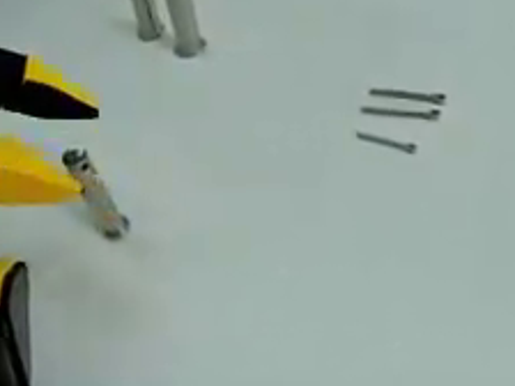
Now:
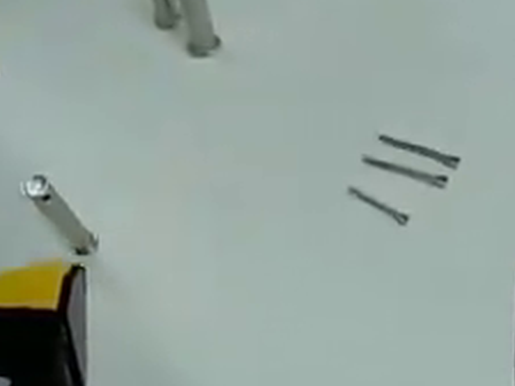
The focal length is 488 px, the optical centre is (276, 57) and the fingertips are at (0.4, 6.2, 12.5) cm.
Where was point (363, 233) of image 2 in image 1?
[377, 165]
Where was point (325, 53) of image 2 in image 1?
[303, 37]
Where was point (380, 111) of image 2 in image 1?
[362, 70]
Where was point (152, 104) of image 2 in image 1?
[154, 99]
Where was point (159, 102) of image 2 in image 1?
[161, 96]
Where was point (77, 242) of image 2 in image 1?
[107, 224]
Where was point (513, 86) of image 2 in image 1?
[475, 38]
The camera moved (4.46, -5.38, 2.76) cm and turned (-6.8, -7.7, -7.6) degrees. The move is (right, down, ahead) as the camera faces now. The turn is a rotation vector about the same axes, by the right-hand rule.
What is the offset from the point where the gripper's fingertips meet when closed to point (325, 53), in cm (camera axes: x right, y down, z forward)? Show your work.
In image 1: (303, 37)
Lens distortion: small
With the camera's turn undone = (303, 37) rotated by (6.8, 7.7, 7.6) degrees = (377, -14)
Disparity in y = -14 − 53 = -67 px
Pixels from centre = -14 − 57 = -71 px
Depth = (focal length × move down − pixels from centre × move ahead) ÷ disparity = (488 × (-5.38) − (-71) × 2.76) ÷ (-67) = (-2625.44 − (-195.96)) ÷ (-67) = -2429.48 ÷ (-67) = 36.3 cm
Right of the camera = (x − centre x) × depth ÷ focal length = (325 − 276) × 36.3 ÷ 488 = 3.6 cm
Down from the camera = (y − centre y) × depth ÷ focal length = (53 − 57) × 36.3 ÷ 488 = -0.3 cm
From the fingertips = (right, down, depth) − fingertips = (3.6, -0.3, 36.3) − (0.4, 6.2, 12.5) = (3.2, -6.5, 23.8) cm
Would closing now pinch that exact spot? no
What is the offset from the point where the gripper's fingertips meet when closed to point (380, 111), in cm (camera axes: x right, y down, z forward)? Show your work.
In image 1: (362, 70)
Lens distortion: small
With the camera's turn undone = (362, 70) rotated by (6.8, 7.7, 7.6) degrees = (433, 28)
Disparity in y = 28 − 111 = -83 px
Pixels from centre = 28 − 57 = -29 px
Depth = (focal length × move down − pixels from centre × move ahead) ÷ disparity = (488 × (-5.38) − (-29) × 2.76) ÷ (-83) = (-2625.44 − (-80.04)) ÷ (-83) = -2545.4 ÷ (-83) = 30.7 cm
Right of the camera = (x − centre x) × depth ÷ focal length = (380 − 276) × 30.7 ÷ 488 = 6.5 cm
Down from the camera = (y − centre y) × depth ÷ focal length = (111 − 57) × 30.7 ÷ 488 = 3.4 cm
From the fingertips = (right, down, depth) − fingertips = (6.5, 3.4, 30.7) − (0.4, 6.2, 12.5) = (6.1, -2.8, 18.2) cm
Would closing now pinch that exact spot? no
